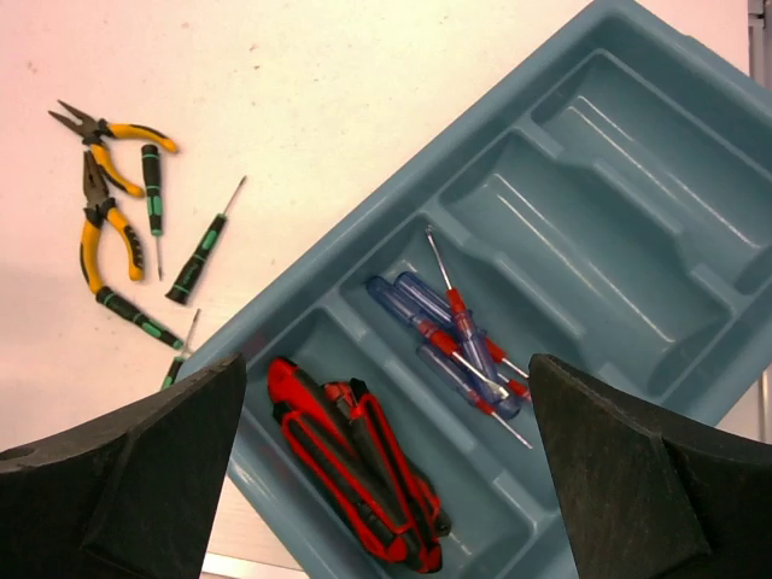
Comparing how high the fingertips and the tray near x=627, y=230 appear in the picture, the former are lower.
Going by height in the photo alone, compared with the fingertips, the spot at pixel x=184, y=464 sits lower.
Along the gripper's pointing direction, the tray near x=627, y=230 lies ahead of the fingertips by 22.6 cm.
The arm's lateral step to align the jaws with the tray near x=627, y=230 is 20.7 cm to the right.
